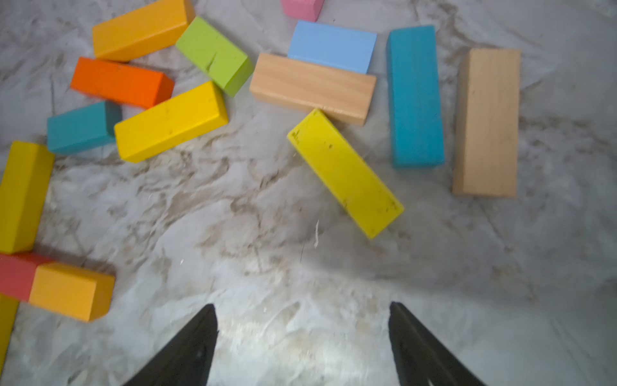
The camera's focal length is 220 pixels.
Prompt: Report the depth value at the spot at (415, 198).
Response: Around 151 millimeters.

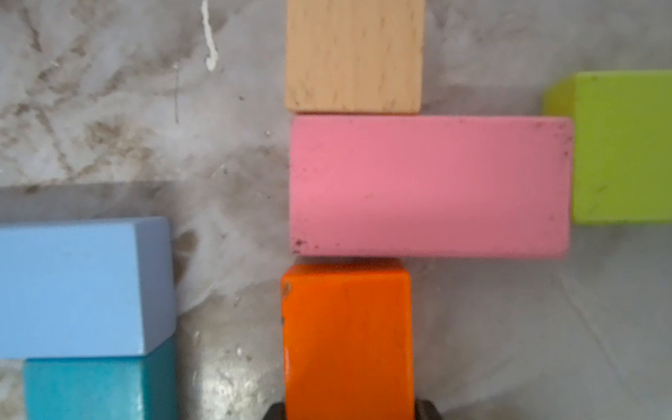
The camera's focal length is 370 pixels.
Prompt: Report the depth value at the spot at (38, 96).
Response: Around 98 millimeters.

